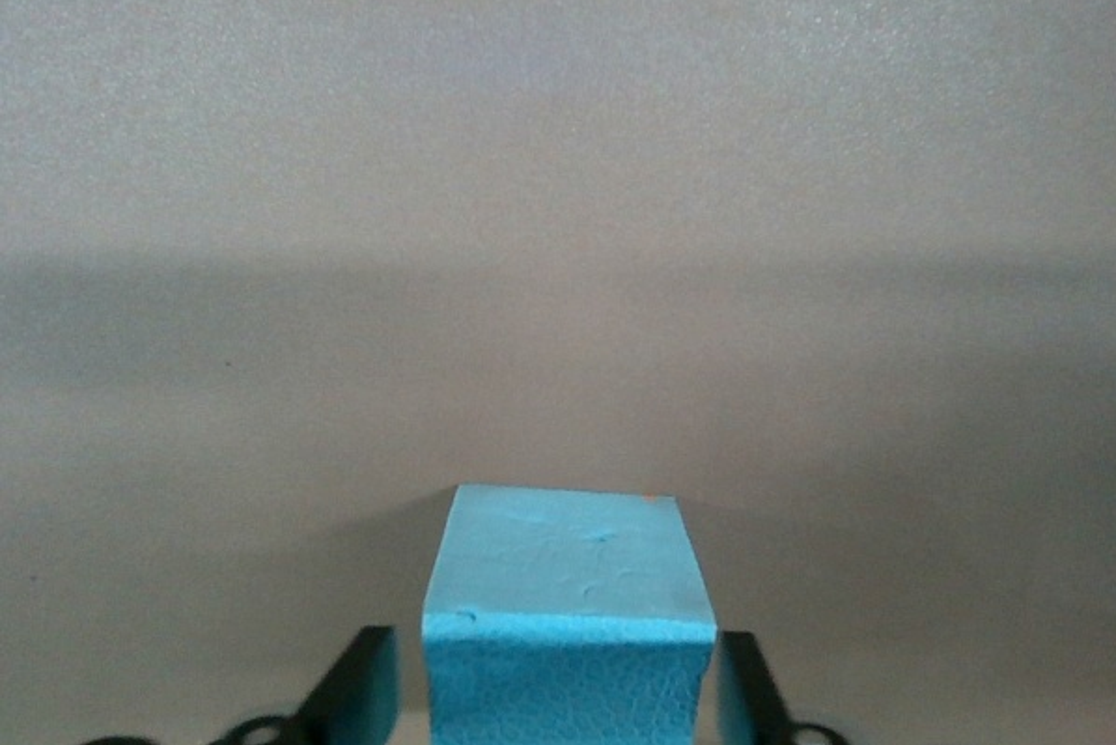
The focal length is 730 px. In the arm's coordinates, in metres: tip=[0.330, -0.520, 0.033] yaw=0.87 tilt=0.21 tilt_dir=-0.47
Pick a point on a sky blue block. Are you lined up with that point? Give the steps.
Sky blue block: pixel (570, 632)
Spot straight below the gripper: (557, 681)
Gap right in the picture ≈ 0.004 m
Gap up in the picture ≈ 0.027 m
Picture right, in the arm's axes = (cos(yaw), sin(yaw)) = (cos(0.87), sin(0.87)) = (0.645, 0.764)
Picture up, in the arm's axes = (-sin(yaw), cos(yaw)) = (-0.764, 0.645)
Move = gap right × picture right + gap up × picture up = 0.004 × (0.645, 0.764) + 0.027 × (-0.764, 0.645) = (-0.018, 0.020) m
Target = tip + move = (0.330, -0.520) + (-0.018, 0.020) = (0.312, -0.500) m
Distance to move = √((-0.018)² + 0.020²) = 0.027 m
Lined up (within 0.02 m)? 0.027 ≥ 0.02, so no
